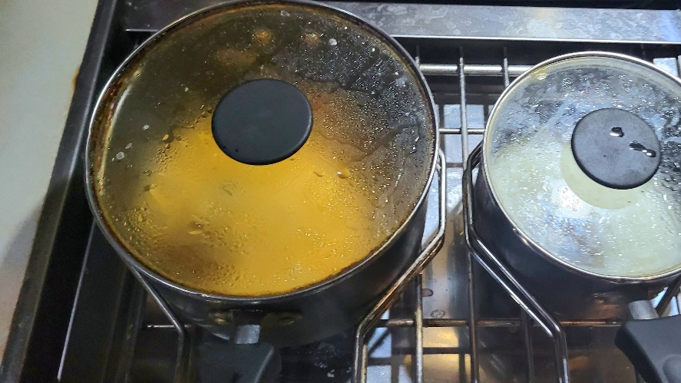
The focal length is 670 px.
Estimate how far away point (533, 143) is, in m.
0.50
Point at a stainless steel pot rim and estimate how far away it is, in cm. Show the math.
Pixel: (250, 298)
Edges: (90, 200), (432, 97)
Apparent size = √((432 - 90)² + (200 - 97)²) = 357 px
Real size ≈ 24.2 cm
Distance = focal length × real size / apparent size = 670 × 24.2 / 357 = 45.4 cm
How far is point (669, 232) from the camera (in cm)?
47.2
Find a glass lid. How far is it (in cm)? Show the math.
Pixel: (276, 113)
Edges: (90, 184), (431, 109)
Apparent size = √((431 - 90)² + (184 - 109)²) = 349 px
Real size ≈ 24.1 cm
Distance = focal length × real size / apparent size = 670 × 24.1 / 349 = 46.3 cm
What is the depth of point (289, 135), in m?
0.45
